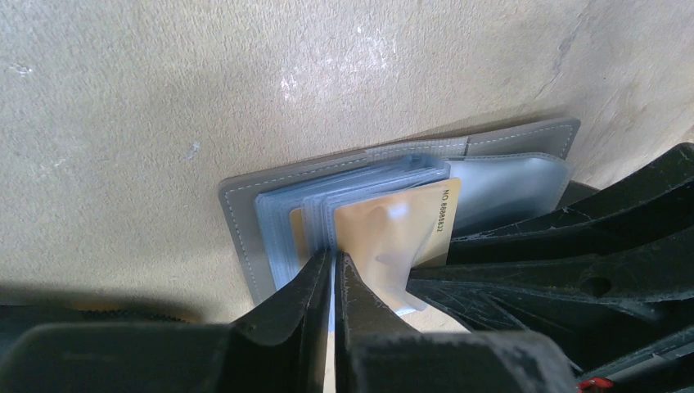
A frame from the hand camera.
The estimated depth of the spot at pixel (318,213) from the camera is 14 cm.
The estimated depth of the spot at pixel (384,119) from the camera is 14 cm.
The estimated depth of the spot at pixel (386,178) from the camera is 14 cm.
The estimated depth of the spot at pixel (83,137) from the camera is 10 cm.
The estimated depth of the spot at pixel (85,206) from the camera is 11 cm.
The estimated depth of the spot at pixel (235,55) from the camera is 10 cm.
